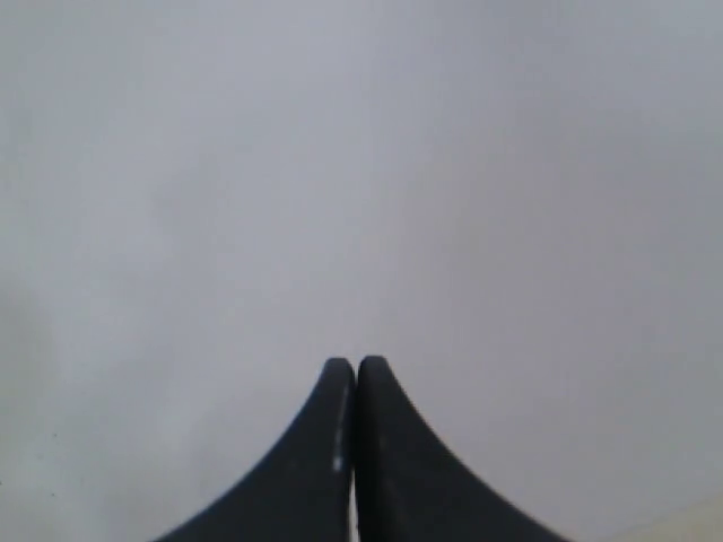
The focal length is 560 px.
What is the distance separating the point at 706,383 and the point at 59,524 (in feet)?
2.551

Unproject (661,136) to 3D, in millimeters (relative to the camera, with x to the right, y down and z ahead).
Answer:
(346, -129, 646)

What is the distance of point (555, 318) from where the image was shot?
65.3 centimetres

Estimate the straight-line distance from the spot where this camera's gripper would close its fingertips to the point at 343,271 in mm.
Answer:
531

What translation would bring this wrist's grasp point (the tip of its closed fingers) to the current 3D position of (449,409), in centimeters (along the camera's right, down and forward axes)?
(10.5, 15.8, 53.6)

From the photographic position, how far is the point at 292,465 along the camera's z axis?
77mm

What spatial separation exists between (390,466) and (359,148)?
1.929 ft

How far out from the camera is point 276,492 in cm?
7.0

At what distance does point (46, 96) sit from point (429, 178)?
450mm

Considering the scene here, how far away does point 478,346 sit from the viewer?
0.653m

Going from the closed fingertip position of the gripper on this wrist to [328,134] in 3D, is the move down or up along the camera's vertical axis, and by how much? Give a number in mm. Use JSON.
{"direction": "up", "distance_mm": 163}

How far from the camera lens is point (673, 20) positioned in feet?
2.111

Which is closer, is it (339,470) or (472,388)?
(339,470)

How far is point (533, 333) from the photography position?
65.3cm

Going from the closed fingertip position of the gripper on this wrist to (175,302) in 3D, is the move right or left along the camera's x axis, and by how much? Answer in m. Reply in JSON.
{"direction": "left", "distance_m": 0.214}

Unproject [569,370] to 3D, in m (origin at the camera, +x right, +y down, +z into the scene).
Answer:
(0.245, 0.144, 0.655)

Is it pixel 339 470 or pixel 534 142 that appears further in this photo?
pixel 534 142

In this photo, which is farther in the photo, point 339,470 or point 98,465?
point 98,465

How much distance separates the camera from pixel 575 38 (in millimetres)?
642

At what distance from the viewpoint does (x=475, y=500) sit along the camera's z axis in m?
0.070

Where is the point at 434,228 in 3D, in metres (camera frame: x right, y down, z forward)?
(0.087, -0.022, 0.649)

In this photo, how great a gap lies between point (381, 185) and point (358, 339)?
0.597 feet

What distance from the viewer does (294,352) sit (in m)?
0.655

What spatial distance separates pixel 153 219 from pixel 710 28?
0.678 meters

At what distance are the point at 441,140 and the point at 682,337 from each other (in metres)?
0.361
